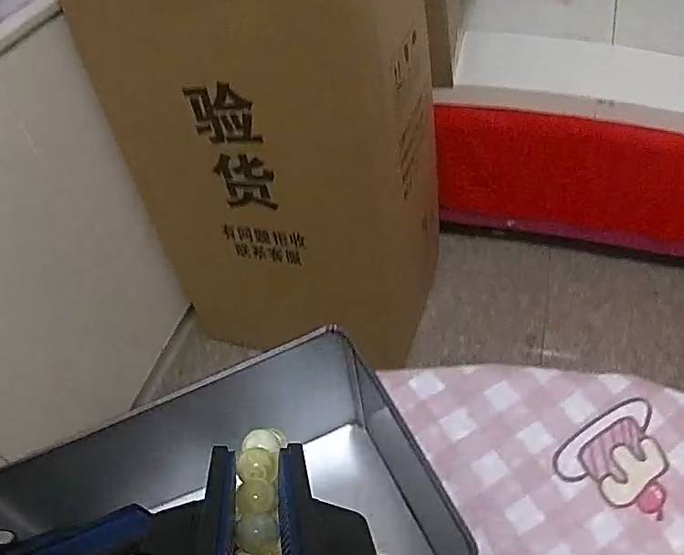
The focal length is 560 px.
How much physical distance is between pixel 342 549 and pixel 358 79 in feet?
2.128

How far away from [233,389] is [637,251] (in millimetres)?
1267

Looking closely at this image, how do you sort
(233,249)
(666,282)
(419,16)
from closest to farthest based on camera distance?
(419,16) < (233,249) < (666,282)

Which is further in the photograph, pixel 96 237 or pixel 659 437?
pixel 96 237

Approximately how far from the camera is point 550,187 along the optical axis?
1.096m

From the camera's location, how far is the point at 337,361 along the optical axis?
198 mm

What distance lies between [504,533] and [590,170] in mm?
994

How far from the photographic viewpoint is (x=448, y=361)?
1.097m

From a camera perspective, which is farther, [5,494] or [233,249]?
[233,249]

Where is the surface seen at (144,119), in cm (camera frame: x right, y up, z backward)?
(-29.3, 24.5, -79.9)

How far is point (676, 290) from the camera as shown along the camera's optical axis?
3.672ft

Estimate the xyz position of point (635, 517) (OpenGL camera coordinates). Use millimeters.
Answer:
(120, -90, -187)

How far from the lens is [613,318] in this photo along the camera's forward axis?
1.101 meters

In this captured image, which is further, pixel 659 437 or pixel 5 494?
pixel 659 437

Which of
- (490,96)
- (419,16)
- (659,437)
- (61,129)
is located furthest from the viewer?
(490,96)

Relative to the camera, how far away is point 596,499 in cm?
19.6

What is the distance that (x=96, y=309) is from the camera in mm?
884

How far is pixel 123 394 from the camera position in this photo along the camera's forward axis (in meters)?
0.987

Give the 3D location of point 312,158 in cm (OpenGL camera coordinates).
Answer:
(-3.9, 16.5, -77.5)

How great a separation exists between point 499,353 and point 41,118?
3.003 feet

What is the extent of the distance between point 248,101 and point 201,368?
0.625 m

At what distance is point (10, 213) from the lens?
2.230 feet

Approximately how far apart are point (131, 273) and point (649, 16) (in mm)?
1264
